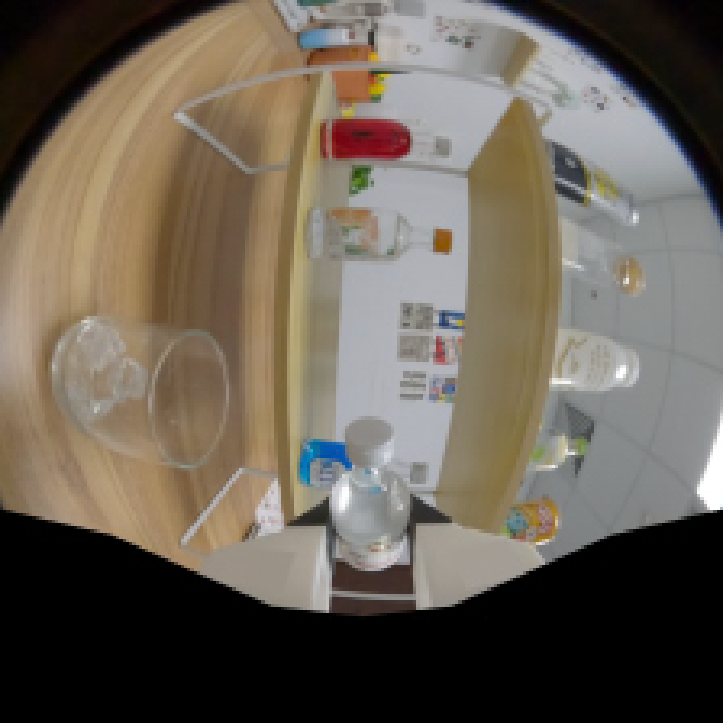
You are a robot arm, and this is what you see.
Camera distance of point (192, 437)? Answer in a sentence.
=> Point (192, 437) has a depth from the camera of 12.3 cm.
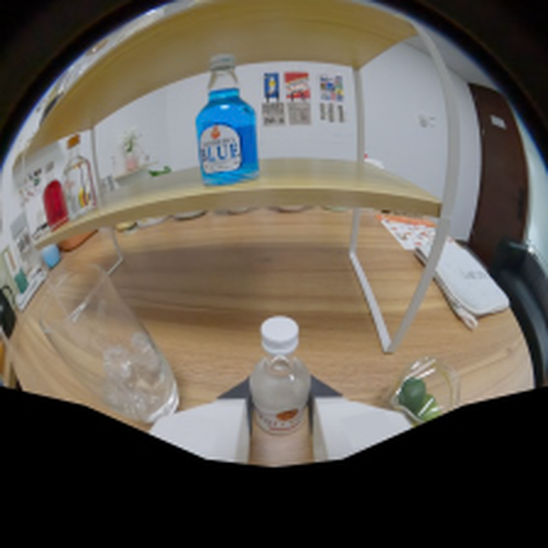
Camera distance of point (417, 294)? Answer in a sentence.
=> Point (417, 294) has a depth from the camera of 14.0 cm.
